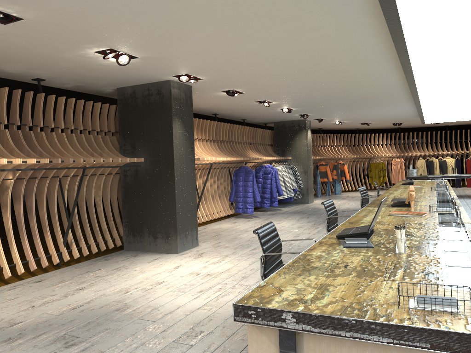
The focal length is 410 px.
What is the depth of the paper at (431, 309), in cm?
174.2
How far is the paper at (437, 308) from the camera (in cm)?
174.2
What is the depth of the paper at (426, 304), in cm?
174.2
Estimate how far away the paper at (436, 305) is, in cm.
174.2
